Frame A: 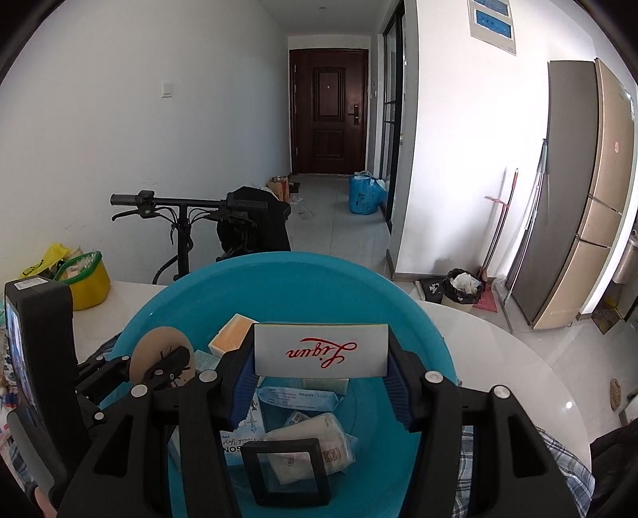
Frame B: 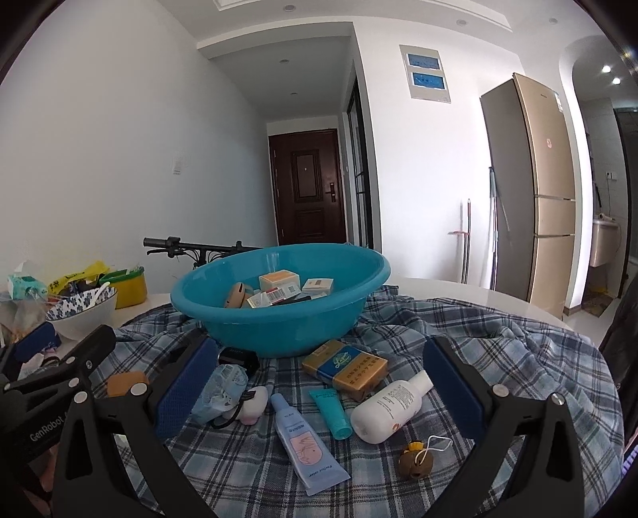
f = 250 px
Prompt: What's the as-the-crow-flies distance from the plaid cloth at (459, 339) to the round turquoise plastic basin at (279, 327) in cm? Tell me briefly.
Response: Around 22 centimeters.

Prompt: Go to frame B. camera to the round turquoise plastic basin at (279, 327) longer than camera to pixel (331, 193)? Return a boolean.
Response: False

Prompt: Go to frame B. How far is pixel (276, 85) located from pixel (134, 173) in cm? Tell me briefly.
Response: roughly 236 centimeters

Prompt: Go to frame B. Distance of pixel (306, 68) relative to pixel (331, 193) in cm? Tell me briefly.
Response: roughly 234 centimeters

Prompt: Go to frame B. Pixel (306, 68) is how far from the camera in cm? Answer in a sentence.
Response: It's 204 centimeters away.

